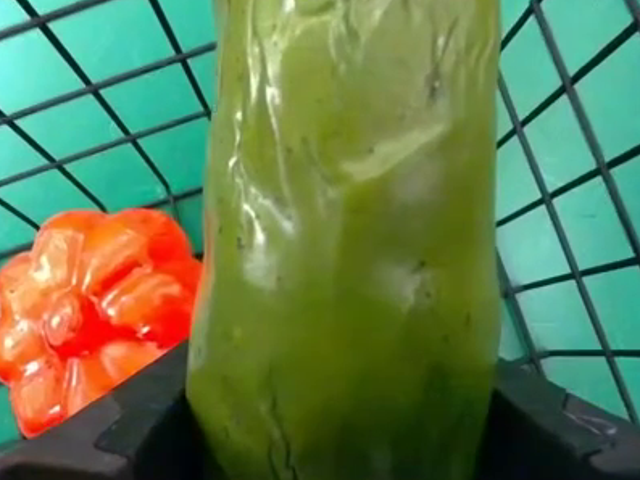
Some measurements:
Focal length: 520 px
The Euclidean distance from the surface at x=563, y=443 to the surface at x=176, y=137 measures 188 millimetres.
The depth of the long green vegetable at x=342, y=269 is 65 millimetres.
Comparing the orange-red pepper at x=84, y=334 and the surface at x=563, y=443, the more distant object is the orange-red pepper at x=84, y=334.
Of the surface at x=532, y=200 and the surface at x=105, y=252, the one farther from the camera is the surface at x=532, y=200.
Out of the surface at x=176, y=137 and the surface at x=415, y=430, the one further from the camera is the surface at x=176, y=137.
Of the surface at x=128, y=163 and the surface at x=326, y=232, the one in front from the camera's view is the surface at x=326, y=232.
